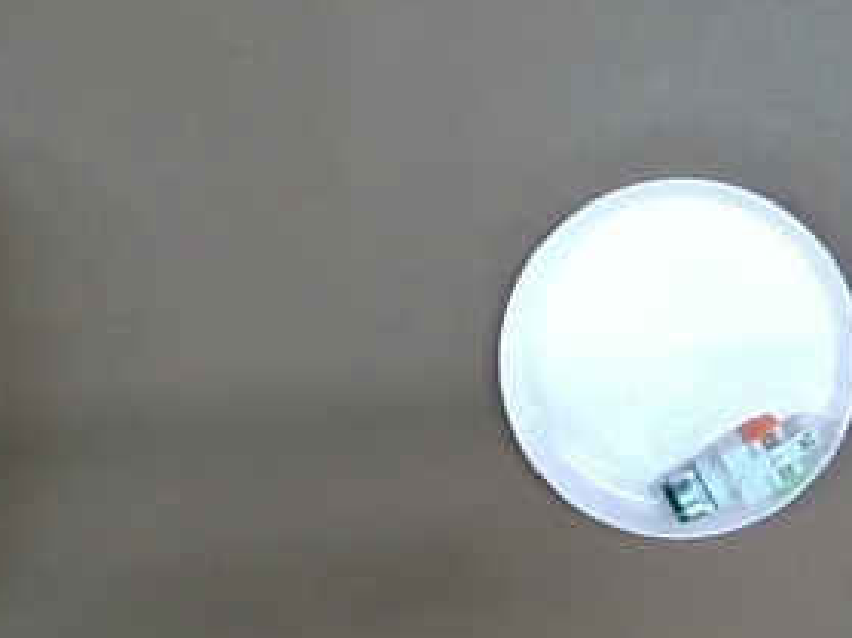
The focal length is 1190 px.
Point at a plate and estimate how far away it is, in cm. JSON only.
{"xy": [682, 309], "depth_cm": 61.2}
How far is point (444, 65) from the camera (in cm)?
59.9
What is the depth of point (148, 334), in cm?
61.8
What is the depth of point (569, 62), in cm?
59.9
